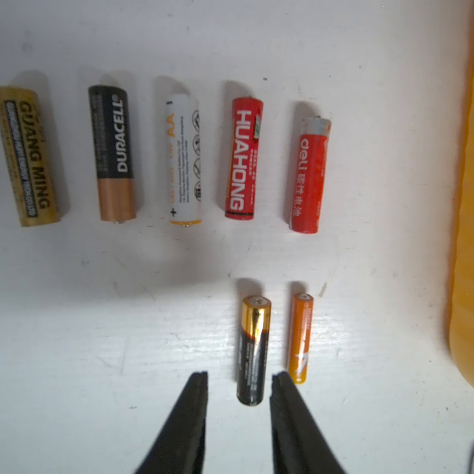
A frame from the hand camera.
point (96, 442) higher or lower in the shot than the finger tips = lower
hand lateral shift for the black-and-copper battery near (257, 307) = right 0.7 cm
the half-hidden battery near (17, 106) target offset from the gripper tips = left 8.0 cm / up 8.3 cm / forward 4.1 cm
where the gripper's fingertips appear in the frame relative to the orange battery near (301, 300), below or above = below
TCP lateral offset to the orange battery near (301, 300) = right 2.9 cm
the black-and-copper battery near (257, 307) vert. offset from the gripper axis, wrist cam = up 0.4 cm
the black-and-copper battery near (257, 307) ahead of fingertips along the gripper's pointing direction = 3.3 cm
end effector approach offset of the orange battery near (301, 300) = 4.0 cm
